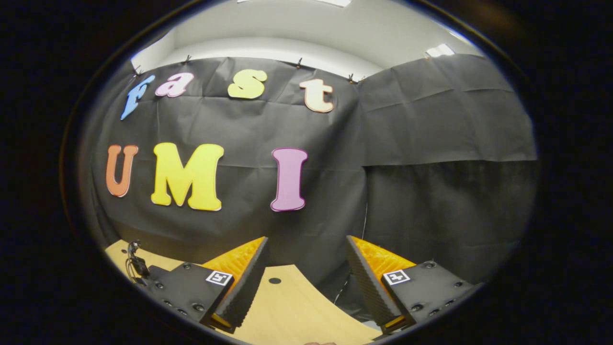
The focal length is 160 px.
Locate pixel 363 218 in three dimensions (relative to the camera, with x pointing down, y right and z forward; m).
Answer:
(0.272, 0.316, 0.794)

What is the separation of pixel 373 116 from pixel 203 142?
856 mm

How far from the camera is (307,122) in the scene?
2.347 ft

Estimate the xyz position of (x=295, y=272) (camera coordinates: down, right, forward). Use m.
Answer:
(0.527, -0.056, 0.603)

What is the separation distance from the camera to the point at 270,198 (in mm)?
610

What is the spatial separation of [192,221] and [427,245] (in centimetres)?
100.7

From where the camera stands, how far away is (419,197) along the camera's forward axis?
53.5 cm

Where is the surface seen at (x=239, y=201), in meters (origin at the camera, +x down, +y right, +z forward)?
(0.114, -0.266, 0.549)

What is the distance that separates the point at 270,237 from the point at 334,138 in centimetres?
62.7

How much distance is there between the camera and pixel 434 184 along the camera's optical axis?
0.476 metres

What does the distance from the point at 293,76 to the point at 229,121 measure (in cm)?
51.4

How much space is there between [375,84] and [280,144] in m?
0.733

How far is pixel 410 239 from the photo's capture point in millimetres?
543

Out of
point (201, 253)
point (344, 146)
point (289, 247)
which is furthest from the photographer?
point (344, 146)

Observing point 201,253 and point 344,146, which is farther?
point 344,146

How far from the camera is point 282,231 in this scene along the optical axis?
0.647 meters

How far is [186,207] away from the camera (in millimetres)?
452

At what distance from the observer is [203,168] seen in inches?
19.51

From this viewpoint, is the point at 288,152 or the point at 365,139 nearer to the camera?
the point at 288,152

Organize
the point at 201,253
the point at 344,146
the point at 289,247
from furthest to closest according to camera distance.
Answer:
1. the point at 344,146
2. the point at 289,247
3. the point at 201,253

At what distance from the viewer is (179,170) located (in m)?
0.448

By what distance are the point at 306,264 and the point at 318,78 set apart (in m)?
1.242

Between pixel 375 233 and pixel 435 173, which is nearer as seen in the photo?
pixel 435 173
